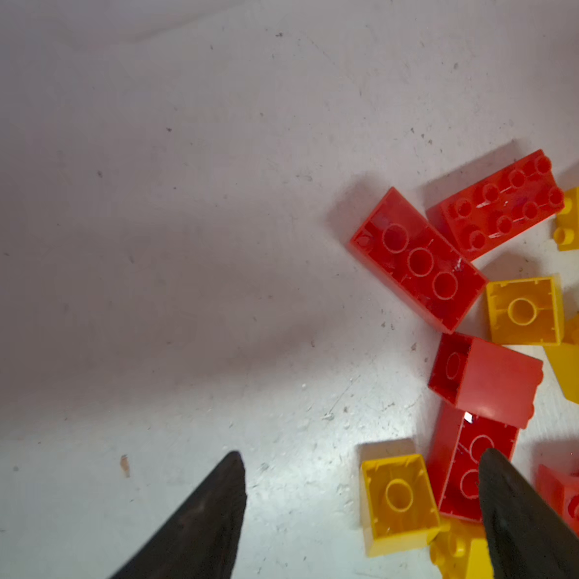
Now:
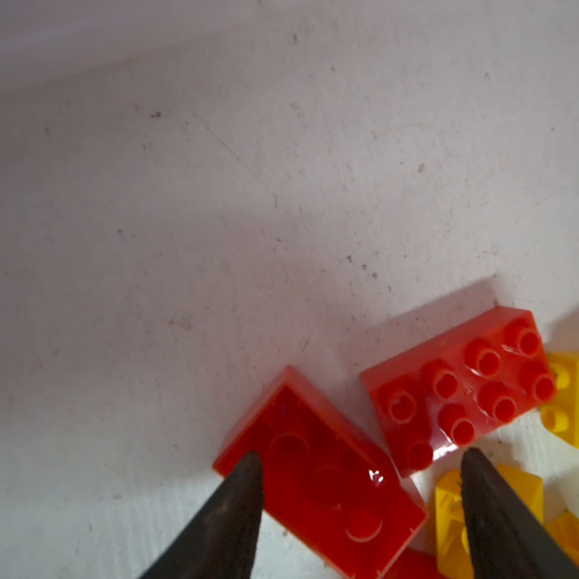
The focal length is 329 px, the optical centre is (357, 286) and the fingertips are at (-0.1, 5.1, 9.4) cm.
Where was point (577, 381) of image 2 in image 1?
[578, 203]
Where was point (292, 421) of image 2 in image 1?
[395, 215]
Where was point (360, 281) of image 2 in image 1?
[420, 146]
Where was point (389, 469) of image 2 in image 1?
[459, 255]
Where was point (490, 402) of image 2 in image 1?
[521, 207]
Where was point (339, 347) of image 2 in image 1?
[411, 192]
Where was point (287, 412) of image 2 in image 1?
[391, 209]
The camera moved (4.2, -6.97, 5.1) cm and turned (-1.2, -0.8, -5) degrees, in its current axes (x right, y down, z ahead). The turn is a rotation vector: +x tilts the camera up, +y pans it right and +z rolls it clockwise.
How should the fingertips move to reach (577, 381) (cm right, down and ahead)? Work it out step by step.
Same point in image 1: (578, 203)
Lens distortion: small, but non-square pixels can throw off triangulation
Depth ≈ 12.5 cm
Right of the camera ≈ 8.4 cm
Down from the camera ≈ 3.4 cm
From the fingertips = (right, down, depth) − fingertips = (8.4, 3.4, 12.5) − (-0.1, 5.1, 9.4) = (8.5, -1.7, 3.1) cm
Between the fingers? no
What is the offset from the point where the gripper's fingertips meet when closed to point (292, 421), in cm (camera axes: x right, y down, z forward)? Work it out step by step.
Same point in image 1: (395, 215)
Lens distortion: small
Corrected for the turn = (395, 215) rotated by (1.2, 0.8, 5) degrees = (406, 211)
Disparity in y = 211 − 421 = -210 px
Pixels from centre = 211 − 286 = -75 px
Depth = (focal length × move down − pixels from centre × move ahead) / disparity = (329 × (-6.97) − (-75) × 5.1) / (-210) = (-2293.13 − (-382.5)) / (-210) = -1910.63 / (-210) = 9.1 cm
Right of the camera ≈ -1.8 cm
Down from the camera ≈ 3.5 cm
From the fingertips = (right, down, depth) − fingertips = (-1.8, 3.5, 9.1) − (-0.1, 5.1, 9.4) = (-1.7, -1.6, -0.3) cm
Between the fingers? maybe
